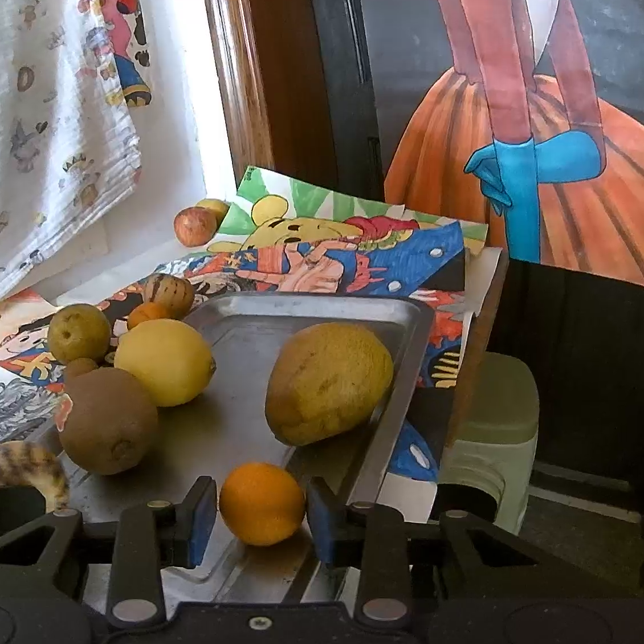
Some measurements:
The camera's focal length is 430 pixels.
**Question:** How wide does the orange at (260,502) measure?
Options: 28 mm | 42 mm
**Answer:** 28 mm

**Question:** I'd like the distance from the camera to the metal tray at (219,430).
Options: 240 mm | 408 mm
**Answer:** 240 mm

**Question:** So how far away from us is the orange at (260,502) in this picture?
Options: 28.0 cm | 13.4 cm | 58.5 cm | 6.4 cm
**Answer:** 13.4 cm

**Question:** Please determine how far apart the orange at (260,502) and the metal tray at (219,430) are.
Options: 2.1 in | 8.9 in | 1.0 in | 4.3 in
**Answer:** 4.3 in

